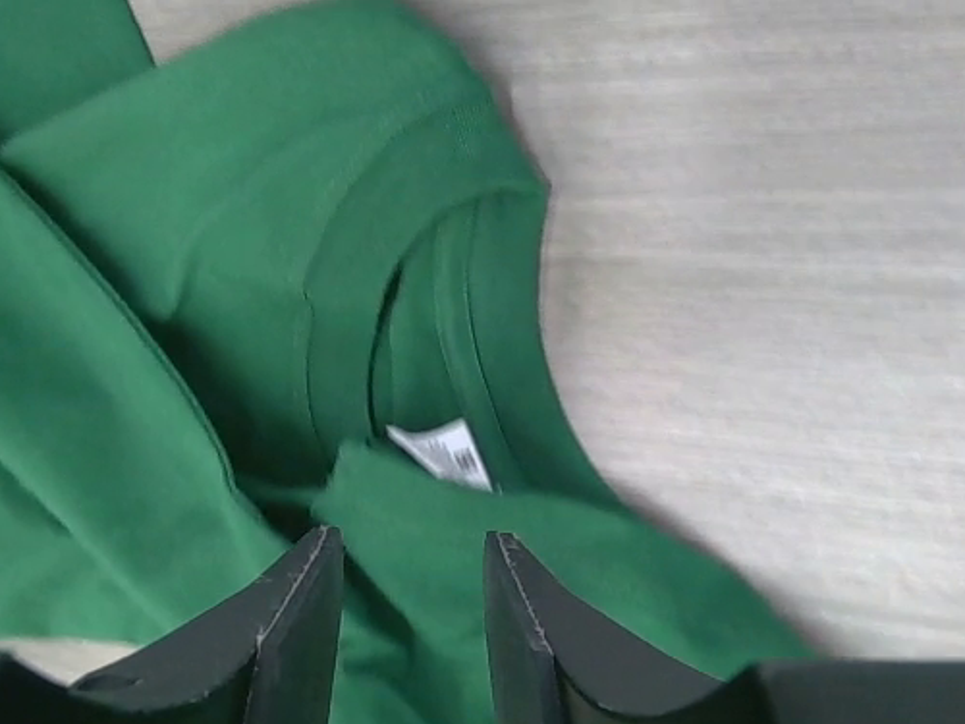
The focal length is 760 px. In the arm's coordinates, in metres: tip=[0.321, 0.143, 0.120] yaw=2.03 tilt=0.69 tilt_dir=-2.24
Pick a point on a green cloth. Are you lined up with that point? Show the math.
Green cloth: pixel (132, 306)
Where the gripper would land if lowered straight down: (518, 438)
Error right in the picture ≈ -0.137 m
Error up in the picture ≈ 0.038 m
Picture right, in the arm's axes = (cos(yaw), sin(yaw)) = (cos(2.03), sin(2.03)) = (-0.443, 0.896)
Picture up, in the arm's axes = (-sin(yaw), cos(yaw)) = (-0.896, -0.443)
Move = error right * picture right + error up * picture up = -0.137 * (-0.443, 0.896) + 0.038 * (-0.896, -0.443) = (0.027, -0.140) m
Goal = tip + move = (0.321, 0.143) + (0.027, -0.140) = (0.348, 0.003) m
Length of the move = sqrt(0.027^2 + (-0.140)^2) = 0.143 m
Lined up (within 0.02 m)? 0.143 >= 0.02, so no
